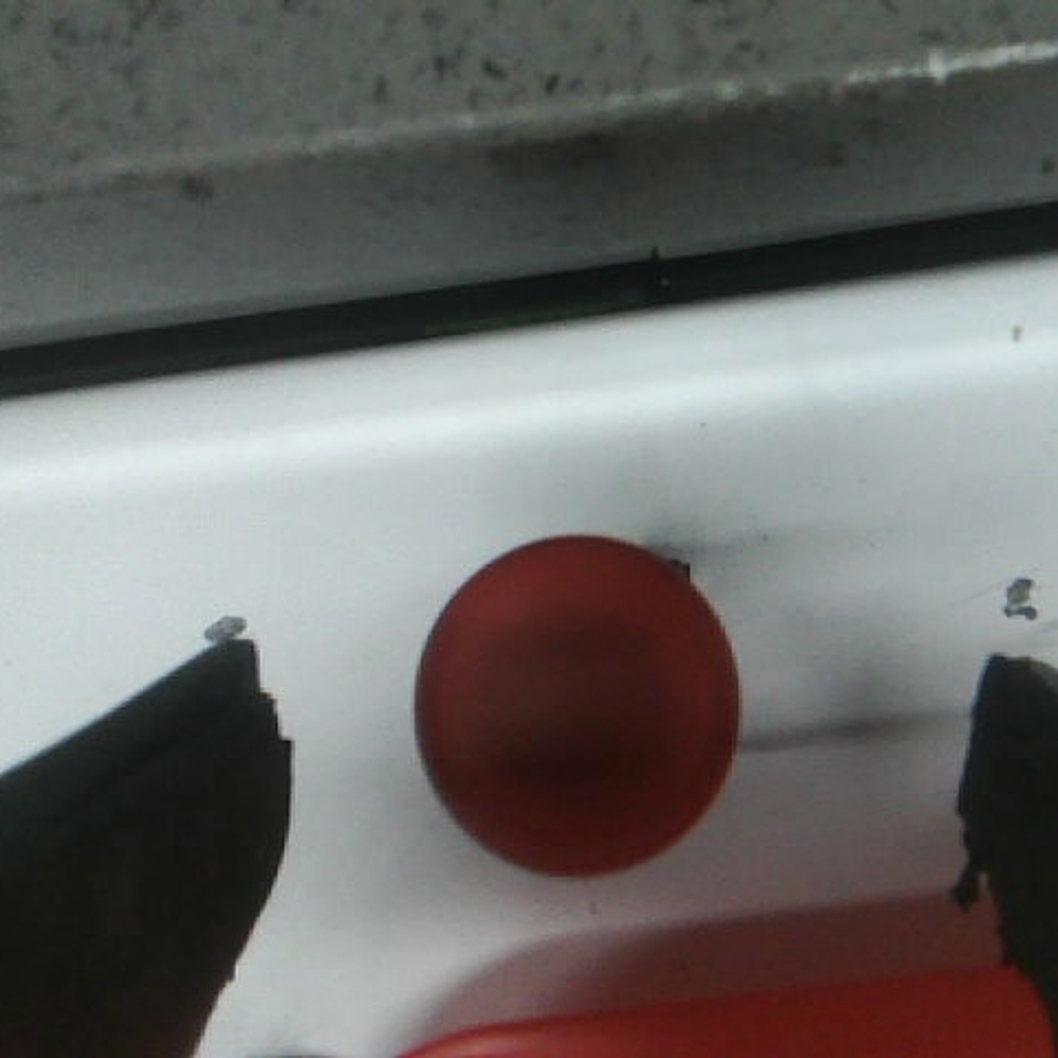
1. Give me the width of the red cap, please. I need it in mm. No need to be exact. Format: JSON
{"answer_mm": 39}
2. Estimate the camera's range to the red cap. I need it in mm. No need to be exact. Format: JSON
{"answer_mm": 127}
